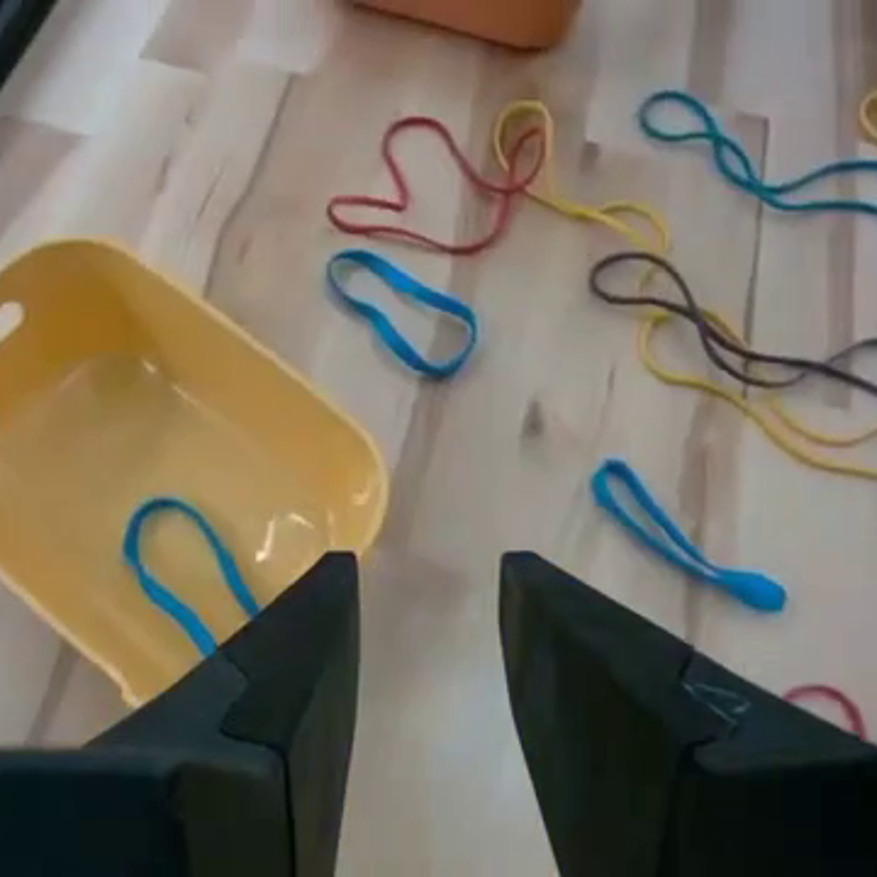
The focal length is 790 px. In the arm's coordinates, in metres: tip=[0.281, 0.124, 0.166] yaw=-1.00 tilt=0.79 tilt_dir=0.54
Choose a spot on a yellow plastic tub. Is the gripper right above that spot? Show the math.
Yellow plastic tub: pixel (79, 398)
Going straight down, the gripper lands at: (378, 724)
Gap right in the picture: about -0.115 m
Gap up in the picture: about 0.118 m
Picture right, in the arm's axes = (cos(yaw), sin(yaw)) = (cos(-1.00), sin(-1.00)) = (0.540, -0.841)
Picture up, in the arm's axes = (-sin(yaw), cos(yaw)) = (0.841, 0.540)
Move = gap right * picture right + gap up * picture up = -0.115 * (0.540, -0.841) + 0.118 * (0.841, 0.540) = (0.037, 0.160) m
Target = tip + move = (0.281, 0.124) + (0.037, 0.160) = (0.318, 0.284) m
Distance to move = sqrt(0.037^2 + 0.160^2) = 0.164 m
Lined up (within 0.02 m)? 0.164 >= 0.02, so no
